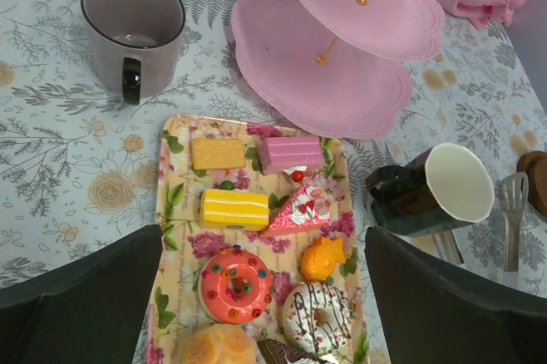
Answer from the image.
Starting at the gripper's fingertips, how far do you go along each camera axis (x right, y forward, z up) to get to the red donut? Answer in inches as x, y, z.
(-1.1, 6.8, -2.9)
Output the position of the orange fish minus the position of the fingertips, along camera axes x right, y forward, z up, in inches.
(2.3, 8.6, -1.9)
